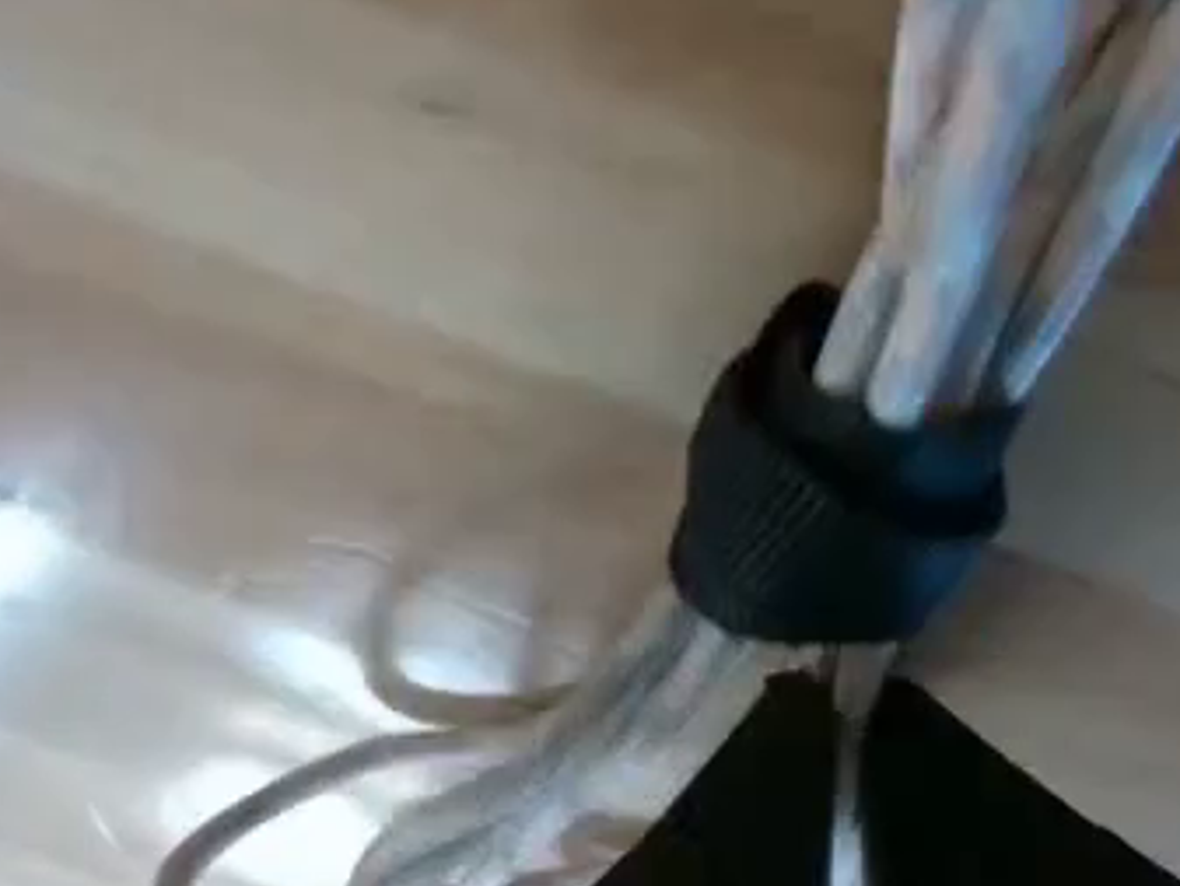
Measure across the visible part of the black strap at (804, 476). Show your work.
Actual size ≈ 2.3 cm
Endpoints: (706, 409), (957, 582)
Size in pixels = sqrt((957 - 706)^2 + (582 - 409)^2) = 305 px
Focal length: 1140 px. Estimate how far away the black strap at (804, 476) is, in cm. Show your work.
Distance from the camera = focal length * actual size / size in pixels = 1140 * 2.3 / 305 = 8.6 cm
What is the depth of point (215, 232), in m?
0.097
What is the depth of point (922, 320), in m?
0.076
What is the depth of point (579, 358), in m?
0.095
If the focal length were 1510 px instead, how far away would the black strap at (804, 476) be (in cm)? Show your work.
Distance from the camera = focal length * actual size / size in pixels = 1510 * 2.3 / 305 = 11.4 cm
